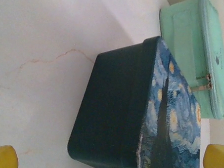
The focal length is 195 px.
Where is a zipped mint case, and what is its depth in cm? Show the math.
Pixel: (195, 54)
Opposite edges: (184, 1), (210, 118)
Size in the image = √((210 − 184)² + (118 − 1)²) = 120 px
Real size ≈ 23.8 cm
Depth = focal length × real size ÷ size in the image = 195 × 23.8 ÷ 120 = 38.7 cm
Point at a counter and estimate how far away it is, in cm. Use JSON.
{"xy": [22, 24], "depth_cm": 15.5}
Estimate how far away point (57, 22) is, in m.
0.185
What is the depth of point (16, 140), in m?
0.142
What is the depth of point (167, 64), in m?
0.198
